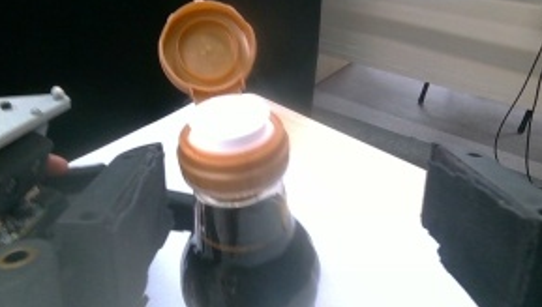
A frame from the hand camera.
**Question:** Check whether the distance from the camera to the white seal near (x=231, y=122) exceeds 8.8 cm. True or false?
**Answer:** true

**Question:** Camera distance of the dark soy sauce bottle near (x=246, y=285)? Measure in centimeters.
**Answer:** 15.7 cm

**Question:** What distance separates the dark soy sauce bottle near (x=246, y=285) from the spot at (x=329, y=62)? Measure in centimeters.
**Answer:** 204.6 cm

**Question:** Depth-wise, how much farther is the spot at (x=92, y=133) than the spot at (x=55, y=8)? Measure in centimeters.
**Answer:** 21.5 cm

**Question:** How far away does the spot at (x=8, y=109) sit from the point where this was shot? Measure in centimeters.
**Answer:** 17.5 cm

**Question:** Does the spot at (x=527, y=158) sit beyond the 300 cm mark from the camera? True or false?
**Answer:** false

